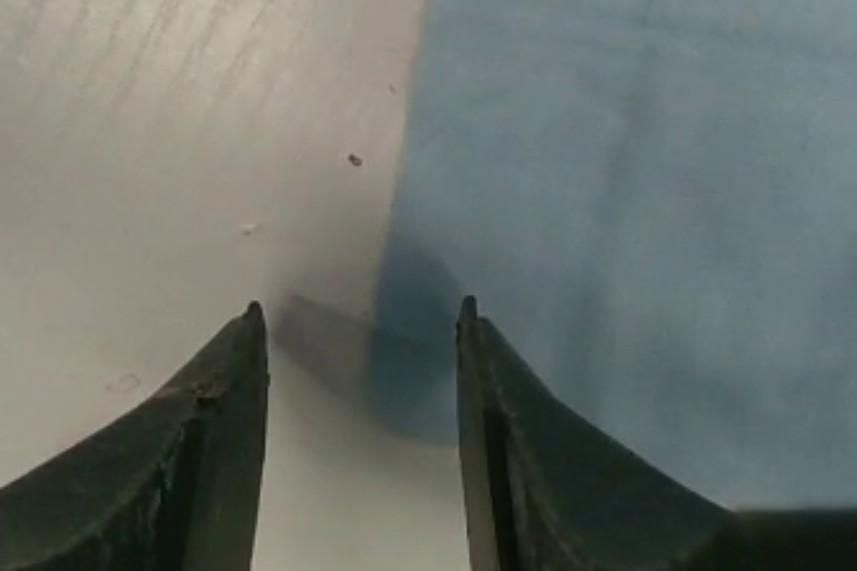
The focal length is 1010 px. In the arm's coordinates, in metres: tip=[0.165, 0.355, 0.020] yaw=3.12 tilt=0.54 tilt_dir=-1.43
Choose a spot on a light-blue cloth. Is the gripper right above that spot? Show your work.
Light-blue cloth: at (812, 121)
Where the gripper would land: (368, 318)
Error right in the image ~ 0.064 m
Error up in the image ~ 0.032 m
Image right, in the arm's axes = (cos(yaw), sin(yaw)) = (cos(3.12), sin(3.12)) = (-1.000, 0.022)
Image up, in the arm's axes = (-sin(yaw), cos(yaw)) = (-0.022, -1.000)
Move = error right * image right + error up * image up = 0.064 * (-1.000, 0.022) + 0.032 * (-0.022, -1.000) = (-0.065, -0.031) m
New position = tip + move = (0.165, 0.355) + (-0.065, -0.031) = (0.100, 0.324) m
Length of the move = sqrt((-0.065)**2 + (-0.031)**2) = 0.072 m
Lined up (within 0.02 m)? 0.072 >= 0.02, so no
